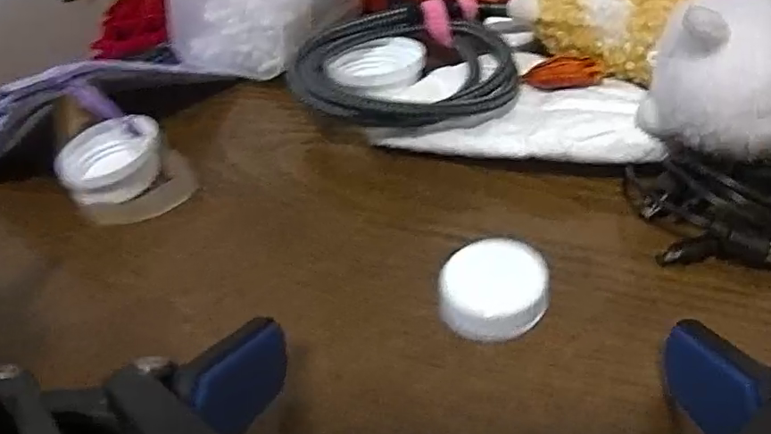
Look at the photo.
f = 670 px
**Which edge of the photo, left or right, is the plush toy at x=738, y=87 farther from? Answer in JSON.**
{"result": "left"}

**Which edge should a side-to-side scan start from, left or right, if the white lid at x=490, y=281 is meant to come after the plush toy? Answer in JSON.**
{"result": "right"}

